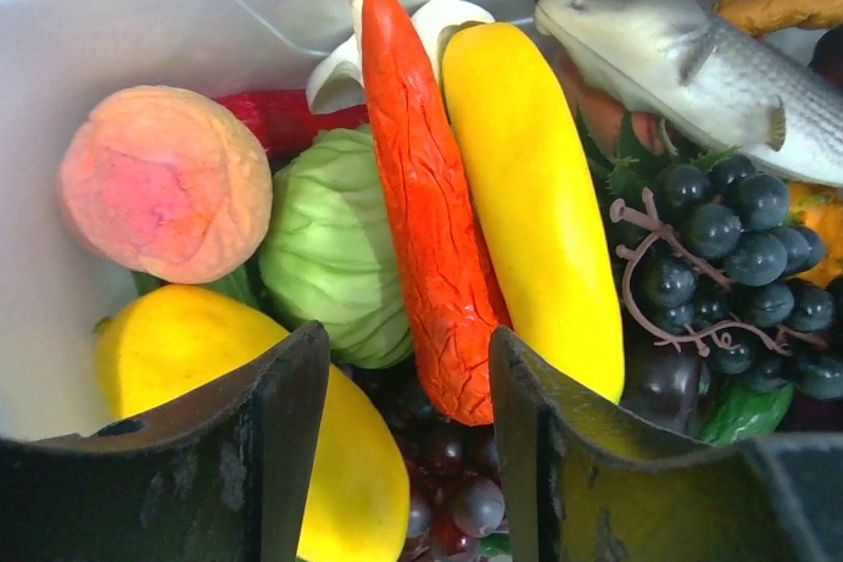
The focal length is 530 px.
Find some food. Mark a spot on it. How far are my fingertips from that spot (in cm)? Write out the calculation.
Where the fingertips would meet: pixel (407, 334), depth ≈ 14.9 cm
Food: pixel (166, 181), depth ≈ 14.2 cm
Ahead = object depth − fingertip depth = 14.2 − 14.9 = -0.7 cm
Right of the fingertips ≈ -6.5 cm
Down from the fingertips ≈ -4.2 cm
Straight-line distance = √(ahead² + right² + down²) = √((-0.7)² + (-6.5)² + (-4.2)²) = 7.8 cm
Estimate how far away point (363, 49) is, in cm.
14.2
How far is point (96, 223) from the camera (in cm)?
14.4
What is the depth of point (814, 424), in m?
0.221
